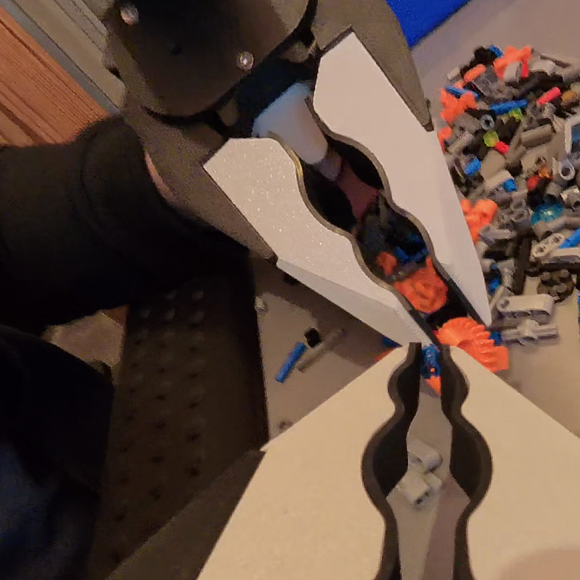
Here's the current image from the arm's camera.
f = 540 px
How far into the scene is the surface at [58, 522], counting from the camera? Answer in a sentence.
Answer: Measured from the camera, the surface at [58, 522] is 31.0 cm away.
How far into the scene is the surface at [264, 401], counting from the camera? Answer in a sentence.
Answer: Measured from the camera, the surface at [264, 401] is 29.0 cm away.
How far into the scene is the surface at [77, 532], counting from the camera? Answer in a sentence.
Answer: Measured from the camera, the surface at [77, 532] is 30.9 cm away.
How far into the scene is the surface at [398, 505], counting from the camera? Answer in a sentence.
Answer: Measured from the camera, the surface at [398, 505] is 19.4 cm away.
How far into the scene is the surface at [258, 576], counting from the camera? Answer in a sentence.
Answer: Measured from the camera, the surface at [258, 576] is 6.9 cm away.
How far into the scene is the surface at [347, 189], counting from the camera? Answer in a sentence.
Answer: Measured from the camera, the surface at [347, 189] is 25.4 cm away.
